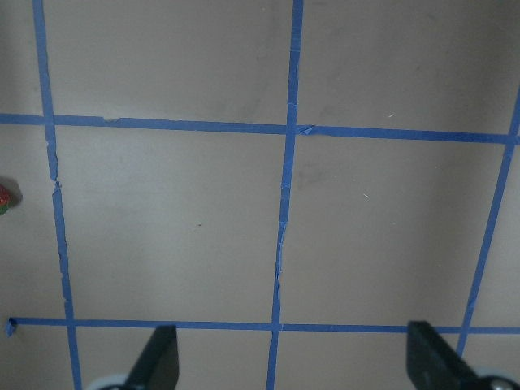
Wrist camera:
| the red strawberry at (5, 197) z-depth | 15.0 inches |
